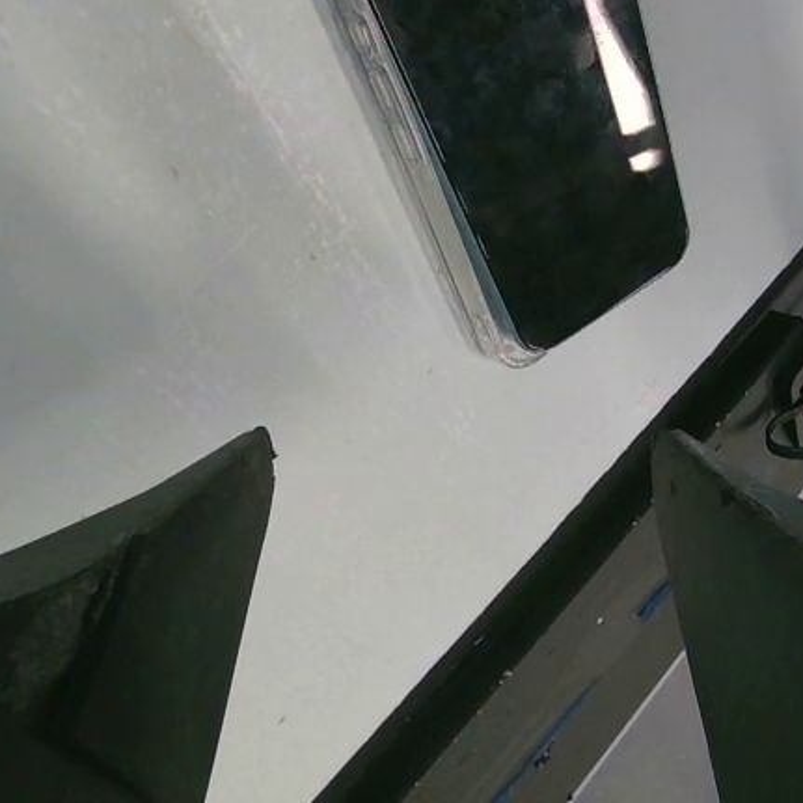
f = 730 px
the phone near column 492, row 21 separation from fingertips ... 114 millimeters
